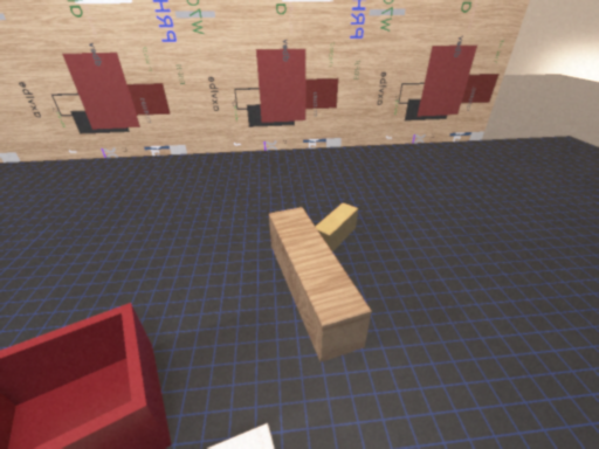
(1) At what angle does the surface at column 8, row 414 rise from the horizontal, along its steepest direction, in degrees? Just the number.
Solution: 88
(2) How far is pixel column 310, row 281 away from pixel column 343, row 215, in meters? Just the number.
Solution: 0.112
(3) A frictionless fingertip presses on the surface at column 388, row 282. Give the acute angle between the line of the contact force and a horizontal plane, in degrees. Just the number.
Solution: 90
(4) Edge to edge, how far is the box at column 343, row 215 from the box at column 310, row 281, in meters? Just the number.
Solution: 0.005
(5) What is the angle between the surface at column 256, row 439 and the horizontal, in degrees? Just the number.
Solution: 0
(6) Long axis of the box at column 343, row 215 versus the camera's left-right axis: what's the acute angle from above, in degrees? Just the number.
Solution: 54
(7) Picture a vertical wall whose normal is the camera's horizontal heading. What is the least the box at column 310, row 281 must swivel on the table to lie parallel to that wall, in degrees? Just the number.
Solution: 71
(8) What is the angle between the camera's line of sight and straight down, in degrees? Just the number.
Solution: 55
